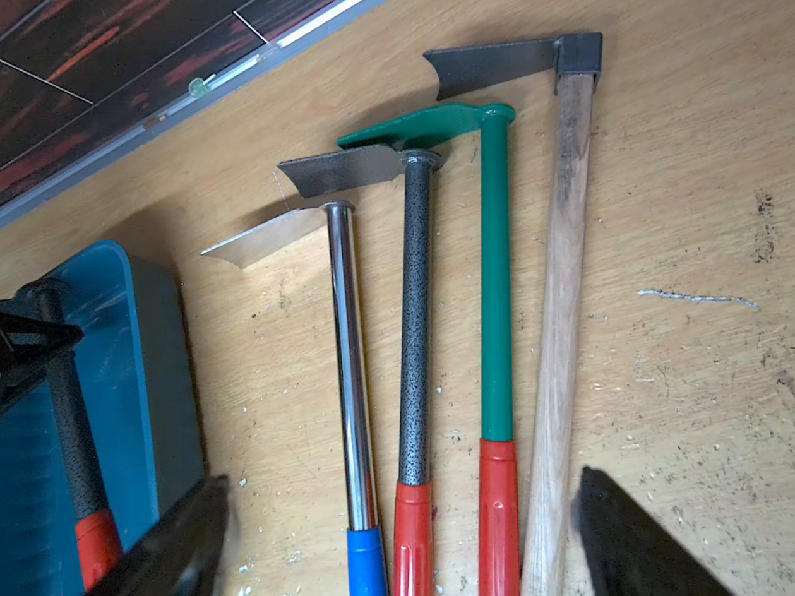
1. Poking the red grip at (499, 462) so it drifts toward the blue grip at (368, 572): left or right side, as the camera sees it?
right
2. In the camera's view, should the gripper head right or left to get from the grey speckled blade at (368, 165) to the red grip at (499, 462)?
right
